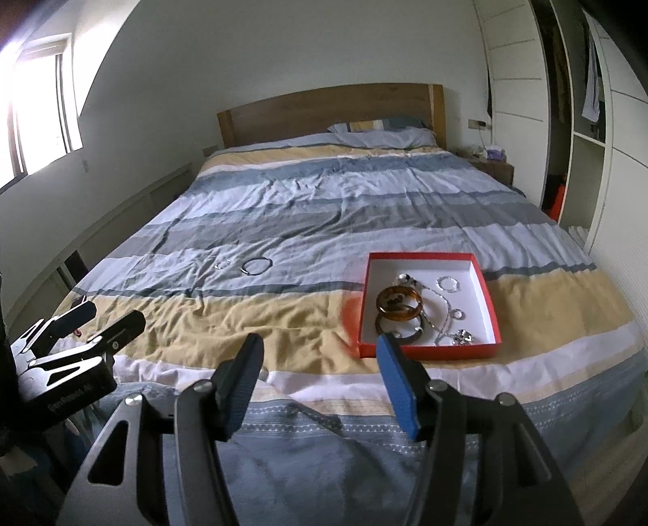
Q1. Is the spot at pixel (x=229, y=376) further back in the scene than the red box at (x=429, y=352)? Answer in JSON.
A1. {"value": false}

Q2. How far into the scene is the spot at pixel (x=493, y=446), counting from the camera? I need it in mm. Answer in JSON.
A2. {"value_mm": 48}

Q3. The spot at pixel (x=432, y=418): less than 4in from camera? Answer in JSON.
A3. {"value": true}

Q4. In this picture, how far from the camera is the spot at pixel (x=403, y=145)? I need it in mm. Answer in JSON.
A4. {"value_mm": 1424}

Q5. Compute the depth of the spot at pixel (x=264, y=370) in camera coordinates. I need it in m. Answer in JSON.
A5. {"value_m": 0.326}

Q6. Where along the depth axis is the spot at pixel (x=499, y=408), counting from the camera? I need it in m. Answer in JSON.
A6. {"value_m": 0.061}

